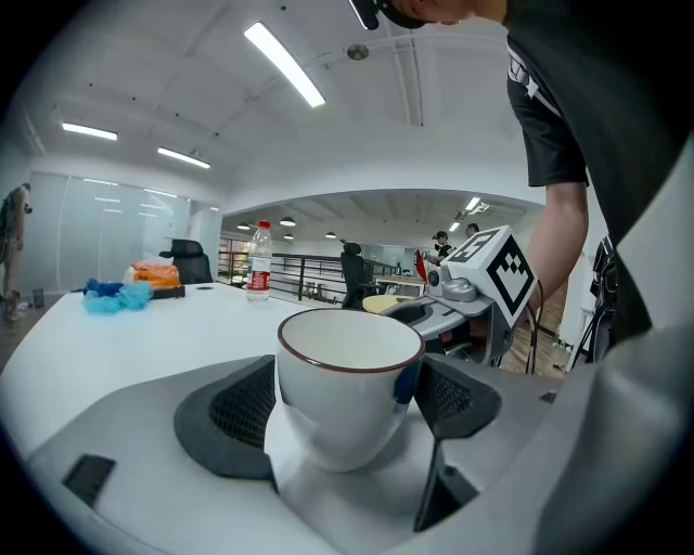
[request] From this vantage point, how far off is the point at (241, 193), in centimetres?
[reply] 387
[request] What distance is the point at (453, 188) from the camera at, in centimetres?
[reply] 203
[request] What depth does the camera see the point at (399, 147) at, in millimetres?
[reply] 2278
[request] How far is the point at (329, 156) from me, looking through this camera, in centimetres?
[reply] 278
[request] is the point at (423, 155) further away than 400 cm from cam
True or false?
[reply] false
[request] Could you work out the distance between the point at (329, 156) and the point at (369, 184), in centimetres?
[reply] 112
